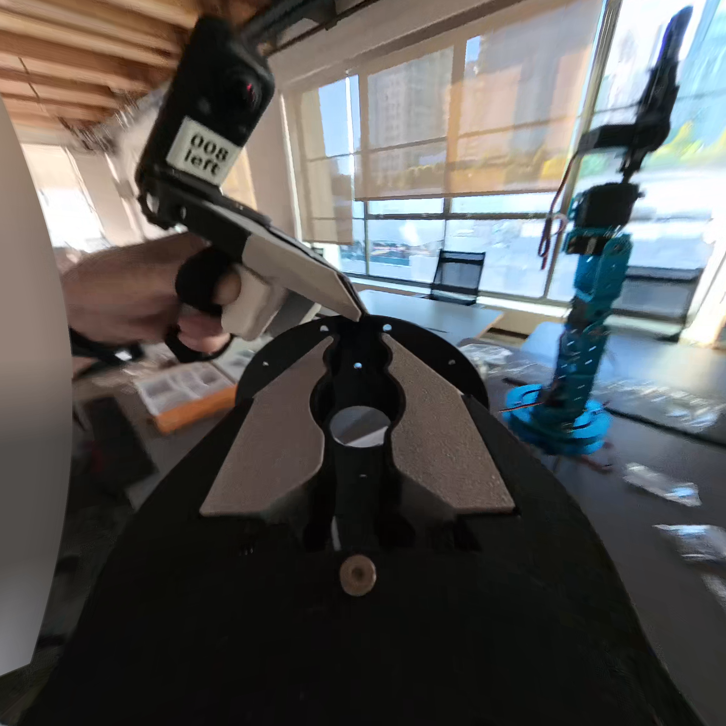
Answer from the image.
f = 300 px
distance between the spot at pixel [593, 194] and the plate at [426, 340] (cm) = 29
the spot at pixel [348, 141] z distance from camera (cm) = 392
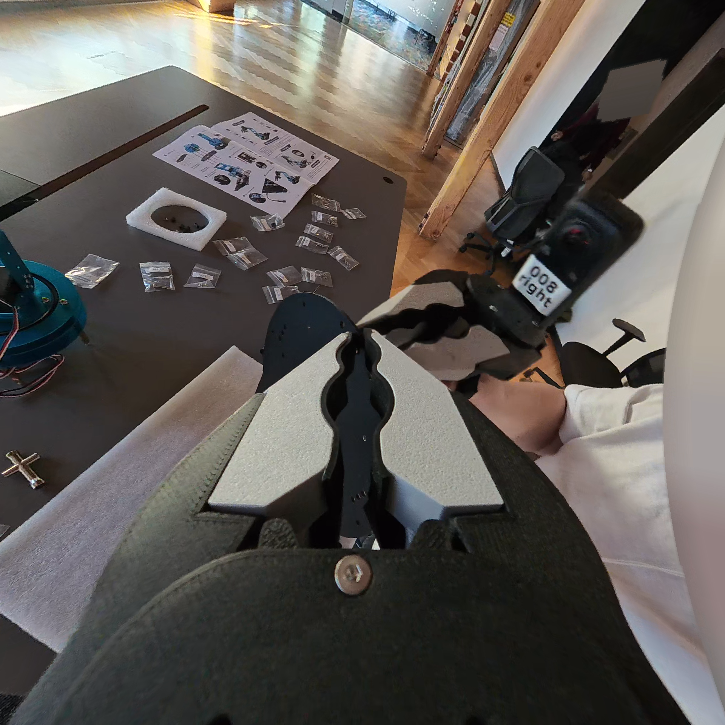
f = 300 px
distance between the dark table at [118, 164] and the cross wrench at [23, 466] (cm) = 56
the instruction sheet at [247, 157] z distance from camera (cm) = 73
